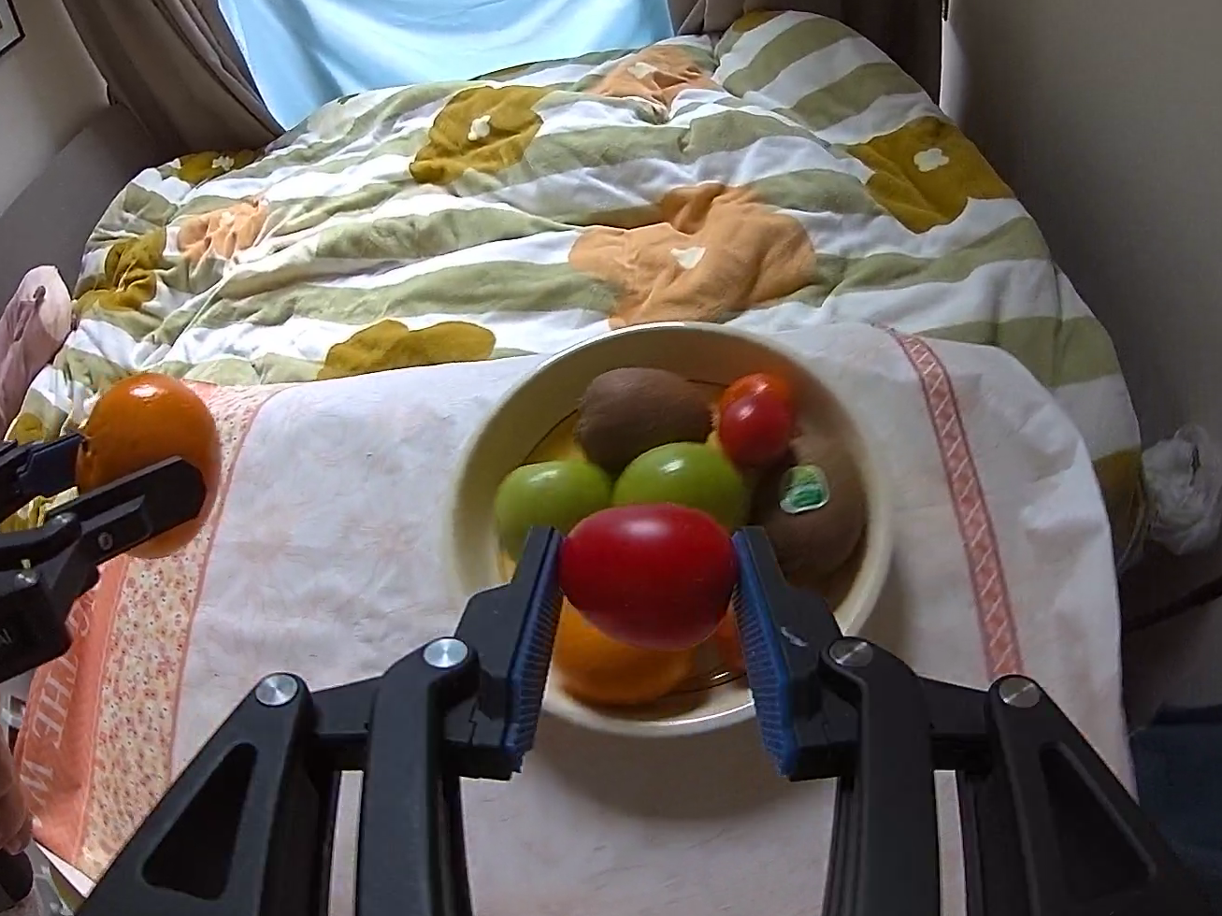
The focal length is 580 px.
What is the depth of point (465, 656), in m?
0.07
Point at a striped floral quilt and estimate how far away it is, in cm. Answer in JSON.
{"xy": [550, 209], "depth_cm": 73.3}
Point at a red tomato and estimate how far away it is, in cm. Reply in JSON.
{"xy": [648, 574], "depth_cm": 10.0}
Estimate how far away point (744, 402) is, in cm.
23.4
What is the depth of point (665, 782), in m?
0.20
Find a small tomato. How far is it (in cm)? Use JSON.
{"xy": [755, 424], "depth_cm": 22.6}
